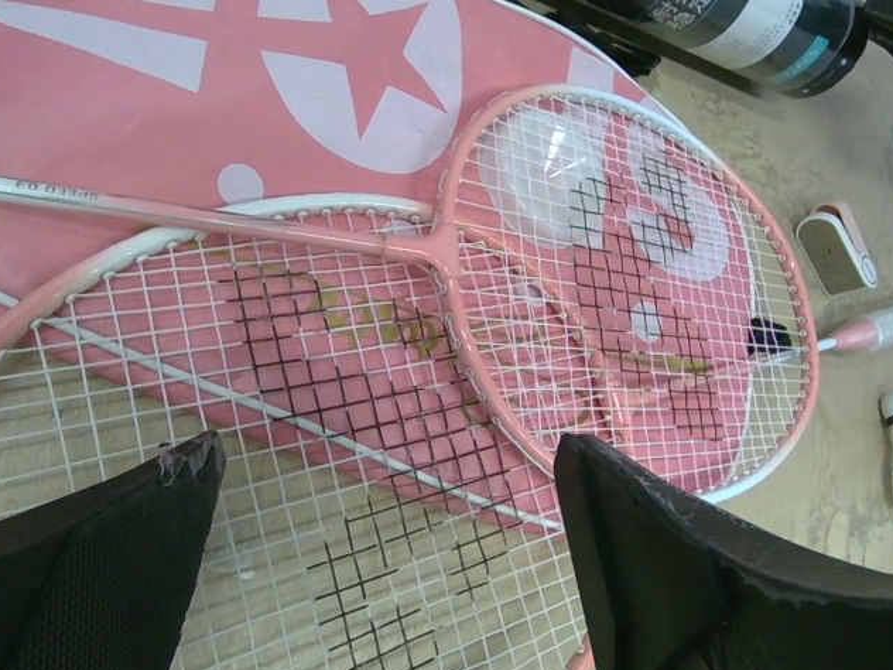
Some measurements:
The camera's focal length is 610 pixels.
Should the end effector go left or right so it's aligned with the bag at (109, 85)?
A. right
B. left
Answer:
B
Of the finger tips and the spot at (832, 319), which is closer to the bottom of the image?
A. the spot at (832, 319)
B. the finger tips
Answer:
B
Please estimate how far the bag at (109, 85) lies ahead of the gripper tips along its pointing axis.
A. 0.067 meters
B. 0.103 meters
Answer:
B
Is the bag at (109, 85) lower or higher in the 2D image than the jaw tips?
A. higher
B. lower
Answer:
A
